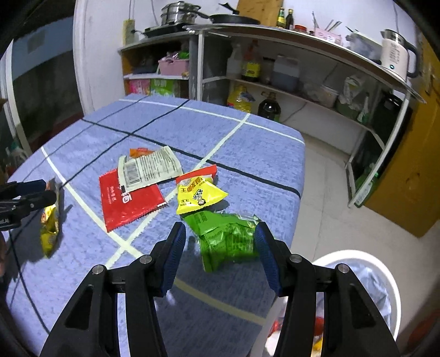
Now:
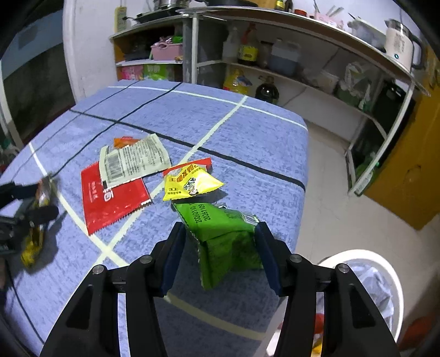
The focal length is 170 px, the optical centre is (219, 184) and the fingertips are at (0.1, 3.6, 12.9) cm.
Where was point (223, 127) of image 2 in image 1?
[228, 142]
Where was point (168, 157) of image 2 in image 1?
[180, 166]
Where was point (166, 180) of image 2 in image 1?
[178, 189]
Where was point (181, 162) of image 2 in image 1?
[191, 171]
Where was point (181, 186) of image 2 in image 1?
[191, 196]
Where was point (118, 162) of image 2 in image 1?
[135, 170]
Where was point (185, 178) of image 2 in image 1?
[194, 189]
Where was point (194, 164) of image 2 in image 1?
[200, 177]
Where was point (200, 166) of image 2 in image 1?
[206, 178]
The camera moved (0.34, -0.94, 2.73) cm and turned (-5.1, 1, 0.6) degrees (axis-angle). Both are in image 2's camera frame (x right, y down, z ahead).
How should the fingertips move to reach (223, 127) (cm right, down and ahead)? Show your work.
Match in image 1: (228, 142)
Lens distortion: small
Without the rotation = (228, 142) rotated by (5.1, -1, -0.6) degrees = (225, 125)
Parallax in x = 225 - 223 = 2 px, too small to triangulate
Estimated depth ≈ 23.6 cm
Right of the camera ≈ 0.7 cm
Down from the camera ≈ -8.3 cm
From the fingertips = (right, down, depth) - fingertips = (0.7, -8.3, 23.6) - (0.1, 3.6, 12.9) = (0.6, -11.9, 10.7) cm
If I closed now, would that point be between the fingertips? no
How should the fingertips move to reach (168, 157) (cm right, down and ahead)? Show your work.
Match in image 1: (180, 166)
Lens distortion: small
Without the rotation = (180, 166) rotated by (5.1, -1, -0.6) degrees = (176, 151)
Parallax in x = 176 - 168 = 8 px, too small to triangulate
Estimated depth ≈ 17.3 cm
Right of the camera ≈ -5.4 cm
Down from the camera ≈ -2.9 cm
From the fingertips = (right, down, depth) - fingertips = (-5.4, -2.9, 17.3) - (0.1, 3.6, 12.9) = (-5.5, -6.5, 4.4) cm
If I closed now, would that point be between the fingertips? no
